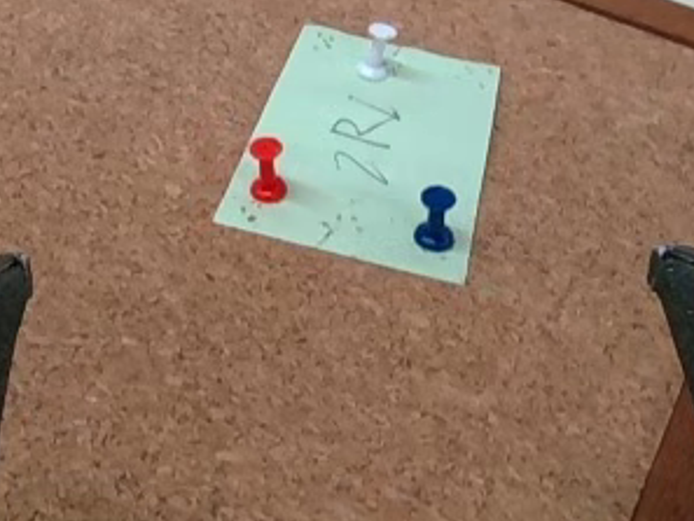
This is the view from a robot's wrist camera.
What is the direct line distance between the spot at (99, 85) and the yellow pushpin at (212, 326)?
Not found
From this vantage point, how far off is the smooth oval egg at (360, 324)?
Not visible
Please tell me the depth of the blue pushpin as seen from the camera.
17.9 cm
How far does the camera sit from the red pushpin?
18.3 cm
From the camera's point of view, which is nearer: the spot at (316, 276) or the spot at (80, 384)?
The spot at (80, 384)
